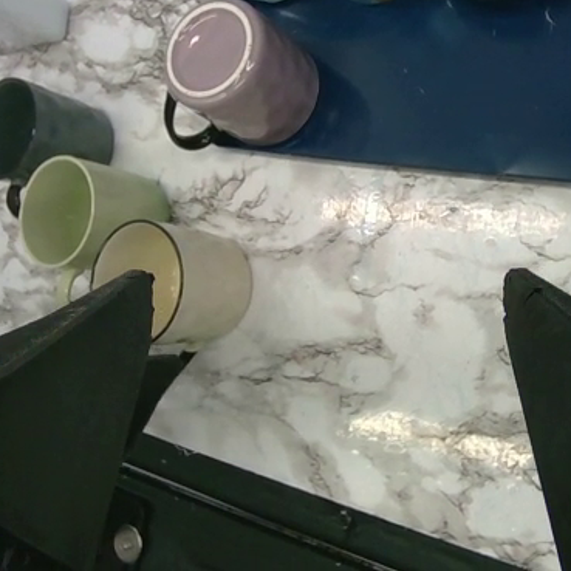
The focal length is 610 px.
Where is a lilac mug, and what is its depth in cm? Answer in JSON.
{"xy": [239, 71], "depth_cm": 40.3}
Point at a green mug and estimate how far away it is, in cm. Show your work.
Location: (76, 198)
Opposite edges: (25, 247), (132, 173)
Size in pixels = √((132 - 25)² + (247 - 173)²) = 130 px
Actual size ≈ 10.1 cm
Distance from the camera = focal length · actual size / size in pixels = 610 · 10.1 / 130 = 47.4 cm
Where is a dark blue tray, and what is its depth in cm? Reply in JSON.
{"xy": [548, 85], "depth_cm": 39.8}
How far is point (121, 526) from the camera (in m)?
0.50
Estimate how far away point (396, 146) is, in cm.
44.0
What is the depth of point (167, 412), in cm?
50.4
